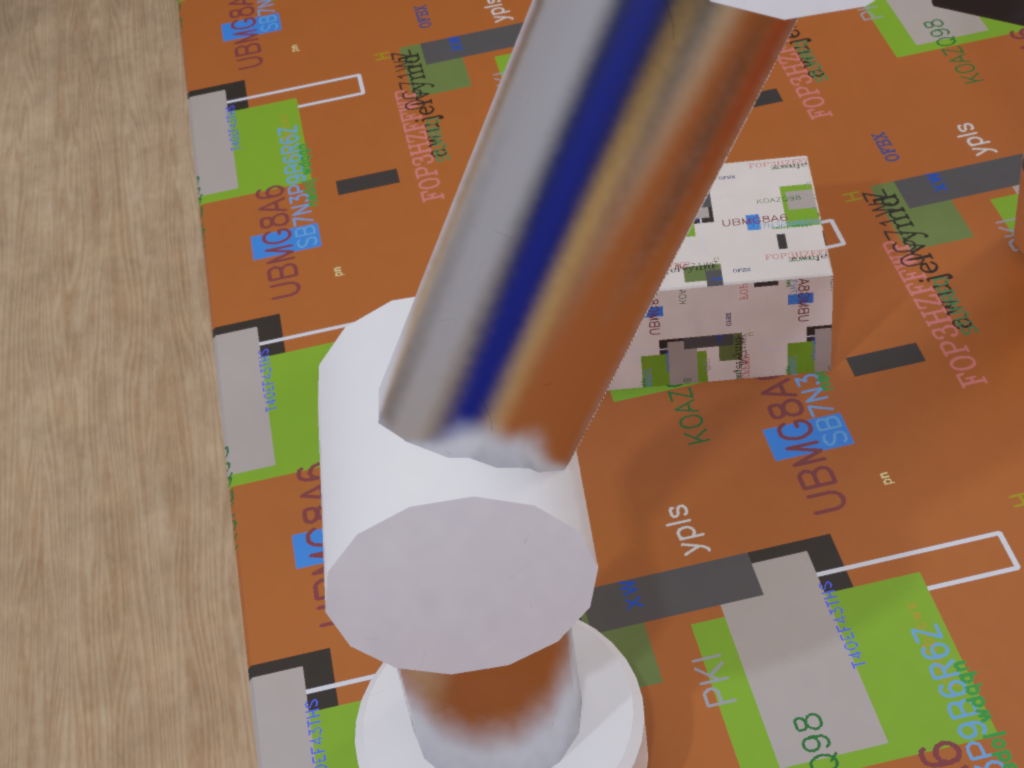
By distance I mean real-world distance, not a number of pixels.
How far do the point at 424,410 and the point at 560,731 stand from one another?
0.179 meters

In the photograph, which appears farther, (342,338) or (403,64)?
(403,64)

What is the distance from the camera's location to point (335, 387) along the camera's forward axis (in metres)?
0.584

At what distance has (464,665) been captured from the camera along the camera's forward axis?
0.578 m

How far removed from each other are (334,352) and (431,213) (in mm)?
380

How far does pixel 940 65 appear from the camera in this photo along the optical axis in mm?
1011

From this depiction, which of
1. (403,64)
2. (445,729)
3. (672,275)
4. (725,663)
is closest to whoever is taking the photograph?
(445,729)

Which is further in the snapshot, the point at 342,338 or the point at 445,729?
the point at 445,729

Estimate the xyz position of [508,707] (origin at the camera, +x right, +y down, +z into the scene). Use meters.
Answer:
(-0.001, 0.117, 0.622)

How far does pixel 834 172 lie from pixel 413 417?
0.484 m

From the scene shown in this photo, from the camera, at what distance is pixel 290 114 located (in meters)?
1.050

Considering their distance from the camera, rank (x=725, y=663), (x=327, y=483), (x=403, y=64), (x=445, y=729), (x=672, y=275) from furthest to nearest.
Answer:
(x=403, y=64)
(x=672, y=275)
(x=725, y=663)
(x=445, y=729)
(x=327, y=483)

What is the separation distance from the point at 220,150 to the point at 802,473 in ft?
1.403

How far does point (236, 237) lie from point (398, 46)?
196mm

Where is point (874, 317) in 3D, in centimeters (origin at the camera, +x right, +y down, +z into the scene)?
(18.2, -3.3, 86.7)

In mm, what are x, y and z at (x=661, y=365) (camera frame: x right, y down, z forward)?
(73, -9, 838)

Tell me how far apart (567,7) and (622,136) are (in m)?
0.036

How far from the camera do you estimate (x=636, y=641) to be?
741mm

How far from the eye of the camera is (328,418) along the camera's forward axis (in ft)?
1.904

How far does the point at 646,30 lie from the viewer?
43.3 centimetres

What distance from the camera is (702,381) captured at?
846 mm

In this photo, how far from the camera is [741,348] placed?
0.831m

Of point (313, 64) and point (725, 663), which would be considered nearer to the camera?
point (725, 663)
